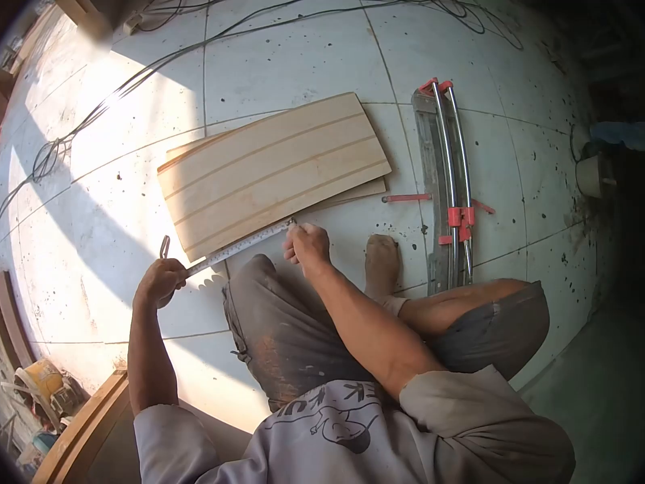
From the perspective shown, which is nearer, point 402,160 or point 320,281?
point 320,281

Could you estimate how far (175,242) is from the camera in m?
0.532

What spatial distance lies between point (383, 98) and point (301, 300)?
1.839 ft

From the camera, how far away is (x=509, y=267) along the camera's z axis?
0.700 meters

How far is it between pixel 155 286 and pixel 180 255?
7.68 inches

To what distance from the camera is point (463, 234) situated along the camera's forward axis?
1.824ft

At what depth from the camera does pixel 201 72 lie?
491 millimetres

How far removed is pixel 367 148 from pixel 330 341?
0.416 meters

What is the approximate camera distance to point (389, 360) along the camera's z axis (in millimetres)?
298

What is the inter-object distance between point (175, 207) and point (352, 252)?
42.5 centimetres

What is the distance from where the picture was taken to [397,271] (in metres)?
0.598

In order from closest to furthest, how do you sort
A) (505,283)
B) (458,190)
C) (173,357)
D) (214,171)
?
(505,283)
(214,171)
(173,357)
(458,190)

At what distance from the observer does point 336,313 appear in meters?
0.375

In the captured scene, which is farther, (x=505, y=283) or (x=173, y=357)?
(x=173, y=357)

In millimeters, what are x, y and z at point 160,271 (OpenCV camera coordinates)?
(-295, 51, 379)

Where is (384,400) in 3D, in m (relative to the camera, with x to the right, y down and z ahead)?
(0.083, 0.216, 0.282)

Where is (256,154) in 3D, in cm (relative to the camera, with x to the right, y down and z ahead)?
(-14.0, -18.6, 49.4)

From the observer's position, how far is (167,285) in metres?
0.385

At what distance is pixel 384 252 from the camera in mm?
568

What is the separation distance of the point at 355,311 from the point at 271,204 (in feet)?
0.942

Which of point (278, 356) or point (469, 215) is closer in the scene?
point (278, 356)

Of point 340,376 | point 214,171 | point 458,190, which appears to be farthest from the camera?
point 458,190

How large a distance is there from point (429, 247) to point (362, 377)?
1.316ft
